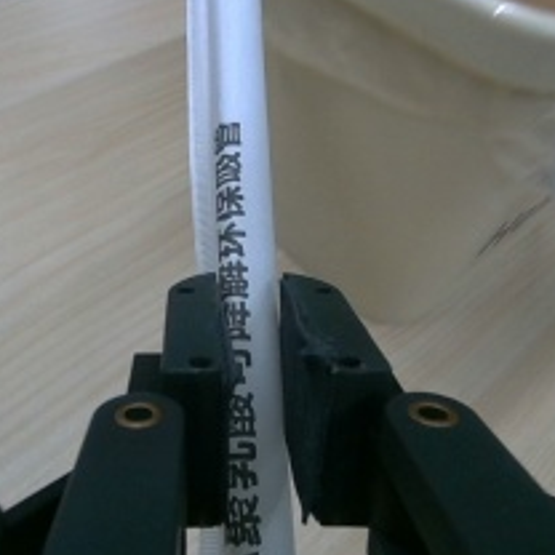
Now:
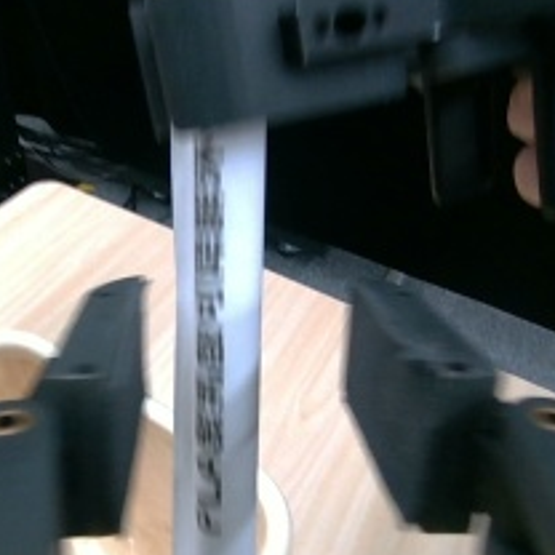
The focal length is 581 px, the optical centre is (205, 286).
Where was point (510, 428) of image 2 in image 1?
on the gripper
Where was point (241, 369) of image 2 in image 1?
moved
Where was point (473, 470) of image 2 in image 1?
on the gripper
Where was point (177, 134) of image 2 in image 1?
moved
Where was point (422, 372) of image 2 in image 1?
on the gripper
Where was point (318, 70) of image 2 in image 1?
moved
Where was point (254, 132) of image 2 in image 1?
moved
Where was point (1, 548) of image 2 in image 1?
on the gripper
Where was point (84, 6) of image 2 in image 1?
out of view
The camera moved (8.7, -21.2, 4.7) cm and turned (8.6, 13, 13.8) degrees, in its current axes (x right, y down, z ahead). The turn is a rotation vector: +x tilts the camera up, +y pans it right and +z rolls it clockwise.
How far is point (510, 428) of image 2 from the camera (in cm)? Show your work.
In image 1: it moves with the camera, so can't triangulate
Depth ~ 6.6 cm
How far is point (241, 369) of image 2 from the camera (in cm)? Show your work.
In image 1: it moved, so can't triangulate
Depth ~ 10.8 cm
